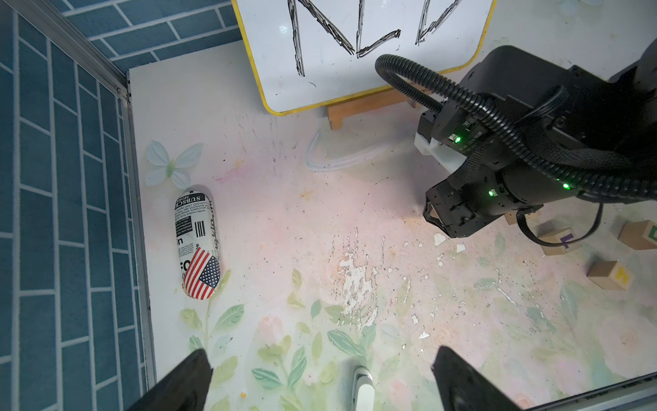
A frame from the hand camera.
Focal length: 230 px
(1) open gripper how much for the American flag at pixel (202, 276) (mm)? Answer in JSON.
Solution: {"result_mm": 50}
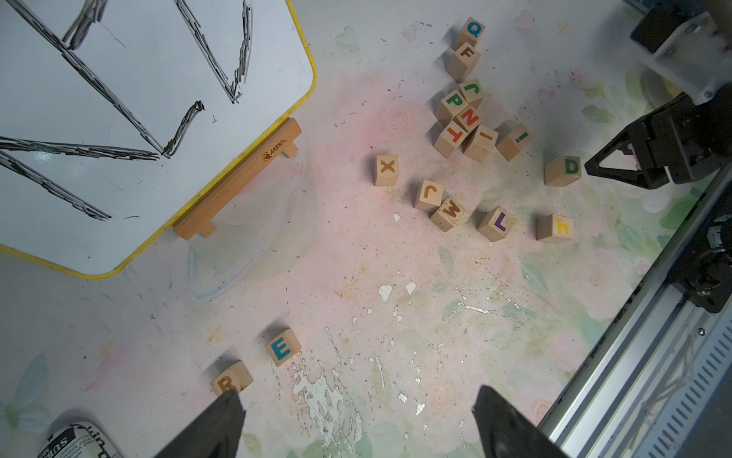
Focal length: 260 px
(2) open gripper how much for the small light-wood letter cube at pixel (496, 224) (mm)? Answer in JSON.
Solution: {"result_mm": 35}
